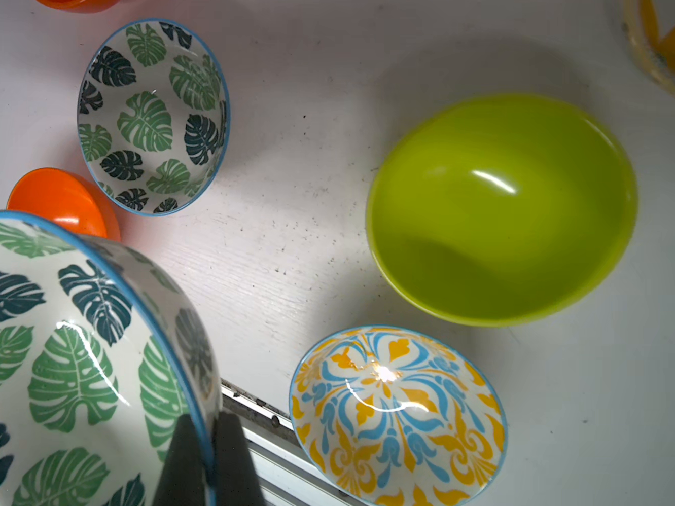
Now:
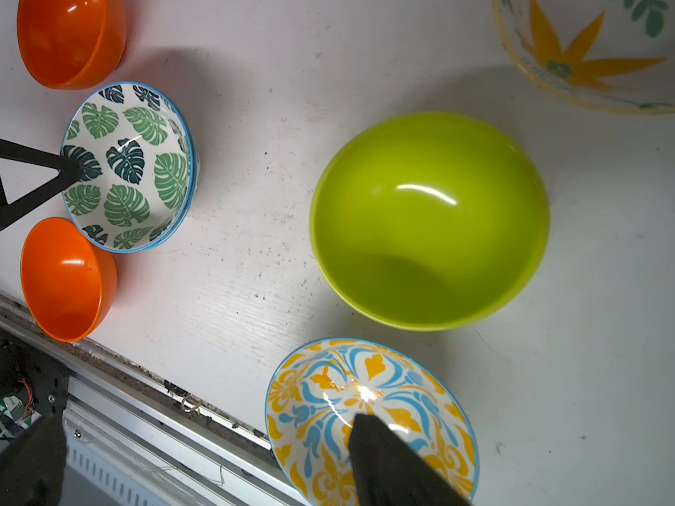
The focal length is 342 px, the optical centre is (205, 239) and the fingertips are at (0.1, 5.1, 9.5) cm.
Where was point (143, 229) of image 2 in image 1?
[162, 191]
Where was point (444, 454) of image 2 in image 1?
[464, 437]
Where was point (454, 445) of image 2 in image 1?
[478, 431]
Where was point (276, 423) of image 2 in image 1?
[299, 402]
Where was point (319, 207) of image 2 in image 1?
[379, 186]
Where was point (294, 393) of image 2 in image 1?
[315, 372]
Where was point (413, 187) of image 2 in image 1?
[478, 173]
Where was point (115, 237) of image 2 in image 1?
[134, 197]
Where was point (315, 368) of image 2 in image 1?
[337, 348]
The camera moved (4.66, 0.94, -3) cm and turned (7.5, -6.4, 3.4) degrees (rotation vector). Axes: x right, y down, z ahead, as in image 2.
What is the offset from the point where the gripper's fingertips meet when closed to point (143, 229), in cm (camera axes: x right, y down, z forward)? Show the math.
Match in image 1: (162, 191)
Lens distortion: small
Corrected for the turn = (162, 191) rotated by (-7.5, 6.4, -3.4) degrees = (199, 238)
Parallax in x = 199 − 143 = 56 px
Pixels from centre = 199 − 205 = -6 px
Depth = (focal length × move right − pixels from centre × move ahead) / parallax = (342 × 4.66 − (-6) × (-3)) / 56 = (1593.72 − 18) / 56 = 1575.72 / 56 = 28.1 cm
Right of the camera = (x − centre x) × depth / focal length = (143 − 205) × 28.1 / 342 = -5.1 cm
Down from the camera = (y − centre y) × depth / focal length = (229 − 239) × 28.1 / 342 = -0.8 cm
Offset = (right, down, depth) − fingertips = (-5.1, -0.8, 28.1) − (0.1, 5.1, 9.5) = (-5.2, -5.9, 18.6) cm
Would the fingertips close on that exact spot? no
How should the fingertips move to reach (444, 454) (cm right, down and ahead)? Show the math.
Match in image 1: (464, 437)
Lens distortion: small
Corrected for the turn = (464, 437) rotated by (-7.5, 6.4, -3.4) degrees = (576, 508)
Parallax in x = 576 − 444 = 132 px
Pixels from centre = 576 − 205 = 371 px
Depth = (focal length × move right − pixels from centre × move ahead) / parallax = (342 × 4.66 − 371 × (-3)) / 132 = (1593.72 − (-1113)) / 132 = 2706.72 / 132 = 20.5 cm
Right of the camera ≈ 14.4 cm
Down from the camera ≈ 12.1 cm
Offset = (right, down, depth) − fingertips = (14.4, 12.1, 20.5) − (0.1, 5.1, 9.5) = (14.3, 7.0, 11.0) cm
Would the fingertips close on that exact spot? no
